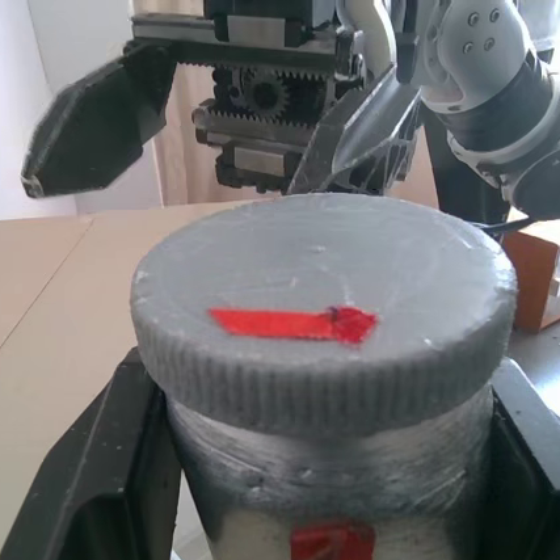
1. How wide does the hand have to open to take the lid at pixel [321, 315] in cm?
4.4 cm
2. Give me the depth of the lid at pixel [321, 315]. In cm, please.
5.9 cm
